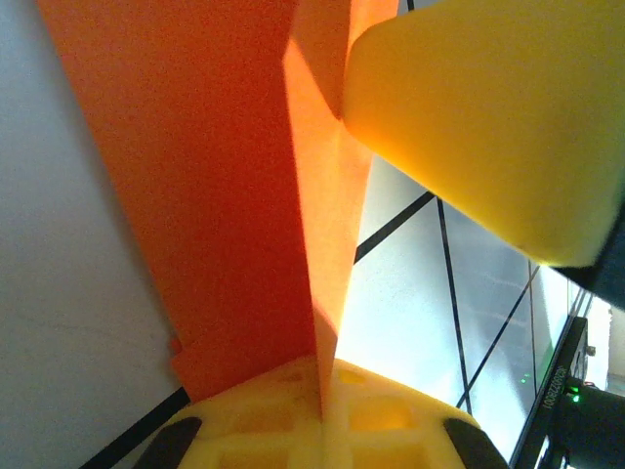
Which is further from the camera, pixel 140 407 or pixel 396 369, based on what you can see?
pixel 396 369

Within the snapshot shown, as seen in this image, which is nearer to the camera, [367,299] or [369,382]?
[369,382]

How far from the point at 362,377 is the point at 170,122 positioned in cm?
6.1

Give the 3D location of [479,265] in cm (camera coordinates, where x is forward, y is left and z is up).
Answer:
(17.7, -7.8, -1.3)

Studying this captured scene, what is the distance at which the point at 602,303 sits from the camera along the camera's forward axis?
481mm

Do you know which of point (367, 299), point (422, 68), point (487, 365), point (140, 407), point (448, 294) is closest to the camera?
point (422, 68)

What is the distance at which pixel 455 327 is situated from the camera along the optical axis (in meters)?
0.164

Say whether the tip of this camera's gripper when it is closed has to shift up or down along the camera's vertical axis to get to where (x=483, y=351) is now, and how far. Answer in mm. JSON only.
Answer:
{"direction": "down", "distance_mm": 23}

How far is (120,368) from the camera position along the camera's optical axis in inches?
2.56

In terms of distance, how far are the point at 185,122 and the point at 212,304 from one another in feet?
0.111

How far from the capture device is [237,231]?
0.246 ft

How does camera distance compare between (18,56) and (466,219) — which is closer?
(18,56)

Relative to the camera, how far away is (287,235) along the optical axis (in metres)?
0.081

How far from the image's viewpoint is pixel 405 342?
0.441 feet

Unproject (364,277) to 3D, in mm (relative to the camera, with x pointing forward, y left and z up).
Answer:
(113, -16, -12)

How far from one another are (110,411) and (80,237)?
3.0cm

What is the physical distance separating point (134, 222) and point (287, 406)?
0.137 feet

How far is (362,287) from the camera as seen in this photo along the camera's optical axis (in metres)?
0.113

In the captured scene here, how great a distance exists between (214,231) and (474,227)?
0.132 metres

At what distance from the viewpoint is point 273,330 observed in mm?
83

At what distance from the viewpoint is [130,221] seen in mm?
64

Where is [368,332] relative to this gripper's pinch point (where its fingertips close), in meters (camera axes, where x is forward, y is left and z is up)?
(0.024, -0.016, 0.005)

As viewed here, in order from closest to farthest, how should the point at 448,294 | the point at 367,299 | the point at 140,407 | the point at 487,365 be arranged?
the point at 140,407 < the point at 367,299 < the point at 448,294 < the point at 487,365

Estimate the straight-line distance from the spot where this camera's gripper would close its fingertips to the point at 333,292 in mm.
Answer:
21

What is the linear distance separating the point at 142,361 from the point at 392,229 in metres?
0.081

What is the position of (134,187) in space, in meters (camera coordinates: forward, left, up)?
(0.063, 0.029, 0.008)

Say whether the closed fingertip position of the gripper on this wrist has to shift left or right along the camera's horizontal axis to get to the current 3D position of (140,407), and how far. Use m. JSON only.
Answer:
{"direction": "left", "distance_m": 0.032}
